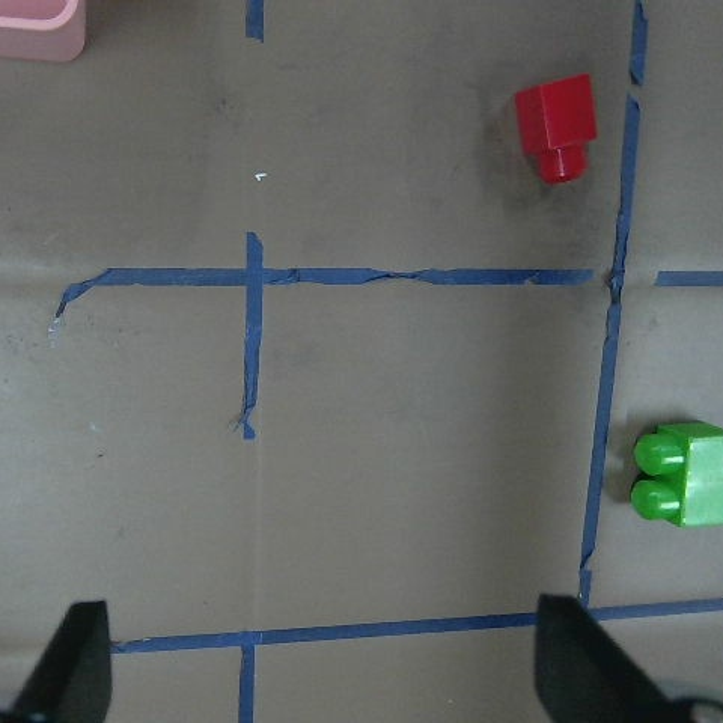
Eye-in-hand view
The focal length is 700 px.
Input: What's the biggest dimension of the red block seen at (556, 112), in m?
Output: approximately 0.056 meters
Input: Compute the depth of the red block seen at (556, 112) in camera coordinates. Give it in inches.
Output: approximately 15.6 inches
